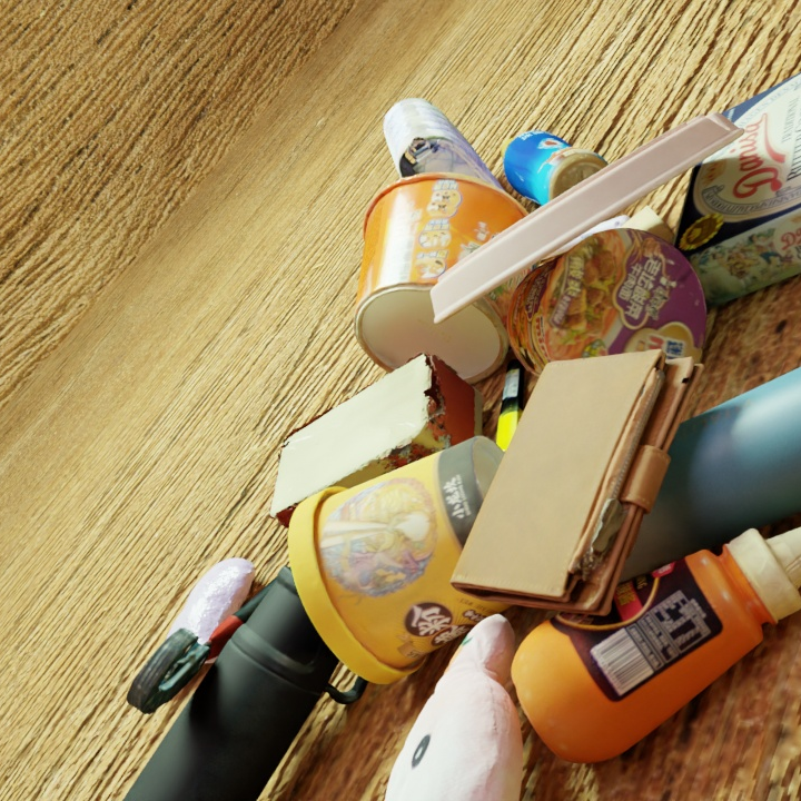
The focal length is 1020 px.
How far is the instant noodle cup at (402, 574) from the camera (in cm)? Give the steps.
Edges: (396, 468), (396, 680)
Physical size across the view ≈ 12.2 cm
Size in pixels = 680 − 468 = 212 px
Distance = focal length × physical size / size in pixels = 1020 × 12.2 / 212 = 58.7 cm
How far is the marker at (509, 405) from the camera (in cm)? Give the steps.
Edges: (518, 361), (503, 450)
Physical size across the view ≈ 6.6 cm
Size in pixels = √((518 − 503)² + (450 − 361)²) = 90 px
Distance = focal length × physical size / size in pixels = 1020 × 6.6 / 90 = 74.8 cm
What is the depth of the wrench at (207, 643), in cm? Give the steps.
Edges: (248, 562), (127, 702)
Physical size across the view ≈ 11.8 cm
Size in pixels = √((248 − 127)² + (702 − 562)²) = 185 px
Distance = focal length × physical size / size in pixels = 1020 × 11.8 / 185 = 65.1 cm
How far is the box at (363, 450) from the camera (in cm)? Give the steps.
Edges: (271, 500), (482, 401)
Physical size across the view ≈ 17.3 cm
Size in pixels = √((482 − 271)² + (500 − 401)²) = 233 px
Distance = focal length × physical size / size in pixels = 1020 × 17.3 / 233 = 75.7 cm
